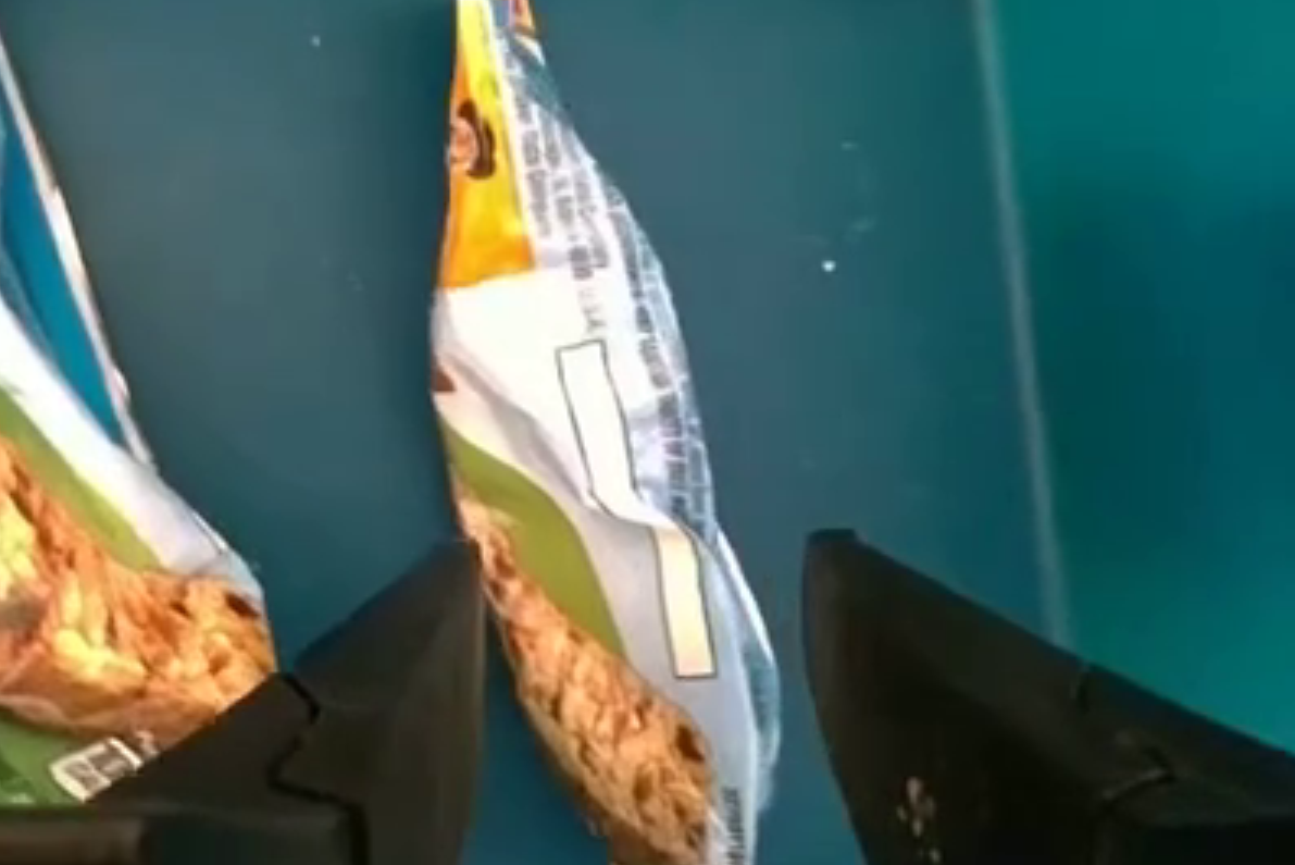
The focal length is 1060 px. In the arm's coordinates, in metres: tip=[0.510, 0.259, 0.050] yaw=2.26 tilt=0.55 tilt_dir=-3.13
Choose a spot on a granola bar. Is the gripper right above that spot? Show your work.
Granola bar: pixel (578, 491)
Spot straight below the gripper: (581, 555)
Gap right in the picture ~ -0.001 m
Gap up in the picture ~ 0.007 m
Picture right, in the arm's axes = (cos(yaw), sin(yaw)) = (cos(2.26), sin(2.26)) = (-0.636, 0.772)
Picture up, in the arm's axes = (-sin(yaw), cos(yaw)) = (-0.772, -0.636)
Move = gap right * picture right + gap up * picture up = -0.001 * (-0.636, 0.772) + 0.007 * (-0.772, -0.636) = (-0.005, -0.005) m
Goal = tip + move = (0.510, 0.259) + (-0.005, -0.005) = (0.505, 0.254) m
Distance to move = sqrt((-0.005)**2 + (-0.005)**2) = 0.007 m
Lined up (within 0.02 m)? 0.007 < 0.02, so yes
